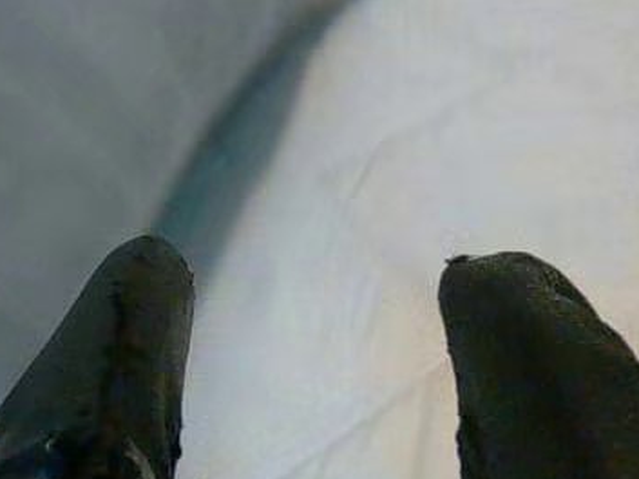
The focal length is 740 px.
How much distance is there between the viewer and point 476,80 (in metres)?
0.301

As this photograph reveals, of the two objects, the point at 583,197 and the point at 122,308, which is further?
the point at 583,197

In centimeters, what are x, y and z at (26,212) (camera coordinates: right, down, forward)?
(-7.4, -0.7, 18.2)

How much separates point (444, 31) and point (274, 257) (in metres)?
0.146

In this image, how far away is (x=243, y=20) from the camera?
0.915 ft

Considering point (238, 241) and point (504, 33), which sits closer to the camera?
point (238, 241)

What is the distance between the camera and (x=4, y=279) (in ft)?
0.567

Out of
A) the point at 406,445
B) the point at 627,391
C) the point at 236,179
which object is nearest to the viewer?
the point at 627,391

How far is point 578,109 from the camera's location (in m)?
0.271

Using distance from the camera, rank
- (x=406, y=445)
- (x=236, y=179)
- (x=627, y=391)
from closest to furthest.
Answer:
(x=627, y=391) → (x=406, y=445) → (x=236, y=179)

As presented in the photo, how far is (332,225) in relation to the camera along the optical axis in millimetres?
262

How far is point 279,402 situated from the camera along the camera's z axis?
21.1 cm

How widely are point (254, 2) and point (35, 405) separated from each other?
0.801 ft

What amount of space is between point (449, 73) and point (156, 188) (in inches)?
5.61

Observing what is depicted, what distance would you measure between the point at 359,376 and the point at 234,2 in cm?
14.9

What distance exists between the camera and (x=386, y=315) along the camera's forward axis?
0.226 metres

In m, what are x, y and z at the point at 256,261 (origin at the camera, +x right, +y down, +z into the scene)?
(-0.023, 0.008, 0.258)

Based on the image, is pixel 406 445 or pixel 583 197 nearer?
pixel 406 445

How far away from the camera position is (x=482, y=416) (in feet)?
0.272

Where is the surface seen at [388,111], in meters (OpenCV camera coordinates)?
(0.027, -0.052, 0.303)

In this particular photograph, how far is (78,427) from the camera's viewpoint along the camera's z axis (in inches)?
2.53

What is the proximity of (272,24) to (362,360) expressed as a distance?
0.497ft

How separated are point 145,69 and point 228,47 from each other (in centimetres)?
5.0
